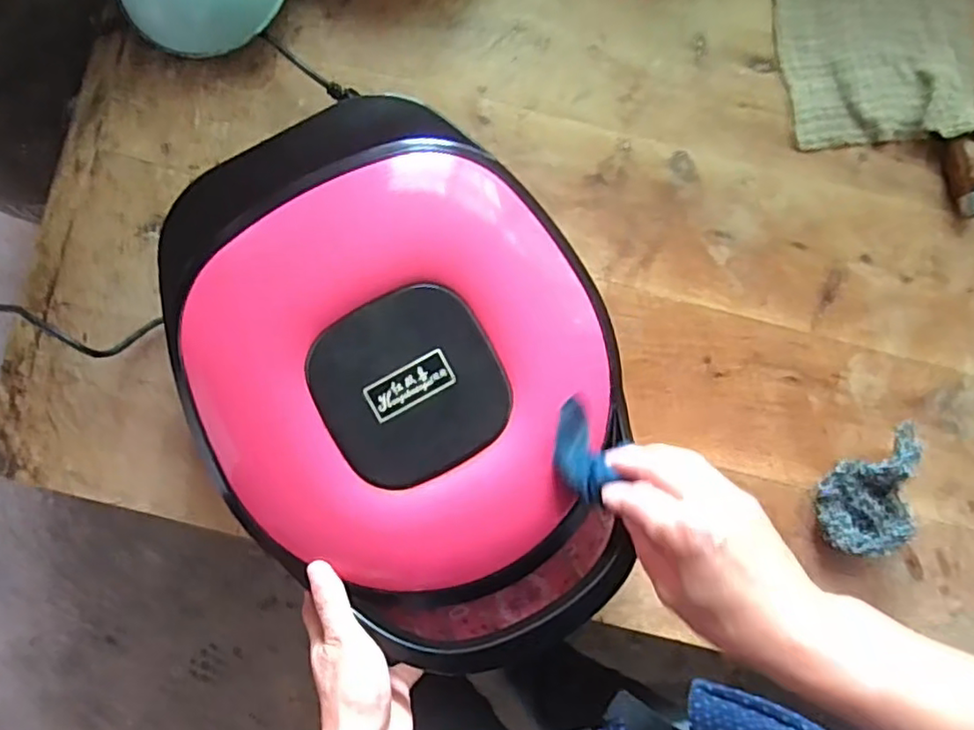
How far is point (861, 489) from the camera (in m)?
0.55
